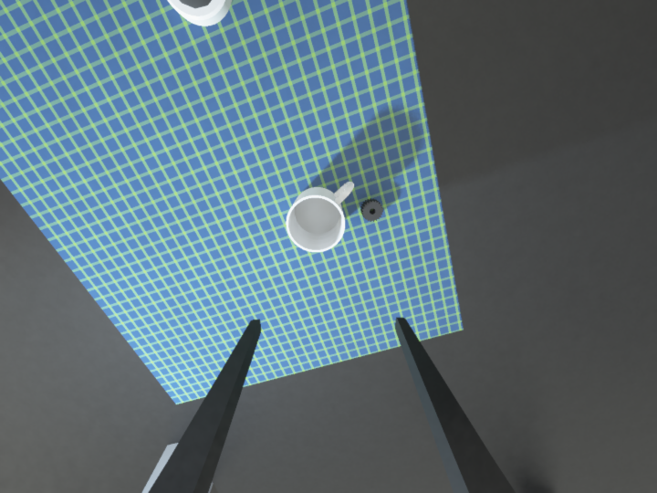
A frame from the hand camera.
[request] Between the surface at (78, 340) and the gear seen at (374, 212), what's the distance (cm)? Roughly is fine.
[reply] 174 cm
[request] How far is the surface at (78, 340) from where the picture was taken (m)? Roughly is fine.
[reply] 1.33 m
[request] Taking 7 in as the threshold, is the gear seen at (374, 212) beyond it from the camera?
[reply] yes
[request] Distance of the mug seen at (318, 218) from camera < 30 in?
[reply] yes
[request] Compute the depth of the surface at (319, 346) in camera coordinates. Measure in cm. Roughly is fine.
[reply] 56 cm
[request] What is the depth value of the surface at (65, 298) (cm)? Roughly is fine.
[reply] 124 cm
